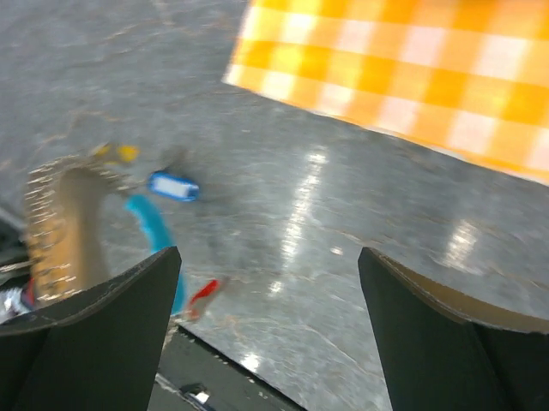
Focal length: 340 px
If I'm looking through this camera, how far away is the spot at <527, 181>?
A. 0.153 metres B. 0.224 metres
B
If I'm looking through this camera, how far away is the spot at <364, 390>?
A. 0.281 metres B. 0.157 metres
A
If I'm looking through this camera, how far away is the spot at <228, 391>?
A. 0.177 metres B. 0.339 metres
B
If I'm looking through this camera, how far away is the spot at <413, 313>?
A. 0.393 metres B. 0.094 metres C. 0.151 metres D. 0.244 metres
B
